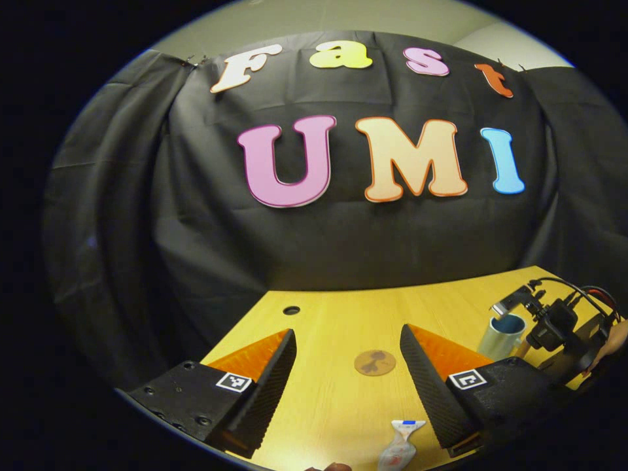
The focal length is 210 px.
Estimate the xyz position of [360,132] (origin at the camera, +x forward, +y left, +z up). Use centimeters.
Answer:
(58.2, -13.6, 37.5)

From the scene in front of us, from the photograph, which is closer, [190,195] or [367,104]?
[367,104]

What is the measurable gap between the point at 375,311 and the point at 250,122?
2.640 ft

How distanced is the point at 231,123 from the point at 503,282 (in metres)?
1.20

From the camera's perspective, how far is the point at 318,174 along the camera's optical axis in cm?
63.2

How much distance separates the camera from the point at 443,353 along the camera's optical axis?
8.5 cm

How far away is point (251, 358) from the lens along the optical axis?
3.88 inches

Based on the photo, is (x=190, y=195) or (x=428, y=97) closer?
(x=428, y=97)

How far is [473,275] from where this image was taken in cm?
65.5

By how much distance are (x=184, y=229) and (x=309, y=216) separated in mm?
526

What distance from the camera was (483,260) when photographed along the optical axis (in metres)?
0.63

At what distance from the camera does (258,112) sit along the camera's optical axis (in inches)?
23.65

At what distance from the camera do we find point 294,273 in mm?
740

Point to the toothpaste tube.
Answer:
(399,445)

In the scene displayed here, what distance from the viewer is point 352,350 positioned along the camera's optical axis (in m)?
0.39

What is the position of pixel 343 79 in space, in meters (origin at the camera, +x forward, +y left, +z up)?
(0.545, -0.071, 0.634)

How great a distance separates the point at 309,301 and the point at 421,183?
57.7 cm
